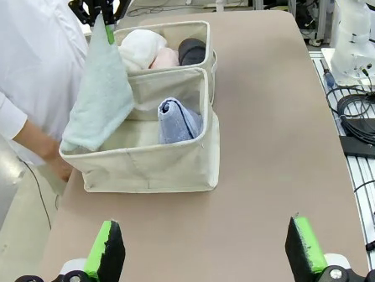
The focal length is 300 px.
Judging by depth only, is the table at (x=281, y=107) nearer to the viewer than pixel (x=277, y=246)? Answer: no
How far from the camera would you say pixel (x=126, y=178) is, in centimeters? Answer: about 56.1cm
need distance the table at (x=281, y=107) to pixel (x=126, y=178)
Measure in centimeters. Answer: about 39.7cm
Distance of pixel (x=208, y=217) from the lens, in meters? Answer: about 0.536m
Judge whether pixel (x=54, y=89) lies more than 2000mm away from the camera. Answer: no
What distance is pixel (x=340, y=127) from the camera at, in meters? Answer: about 0.815m
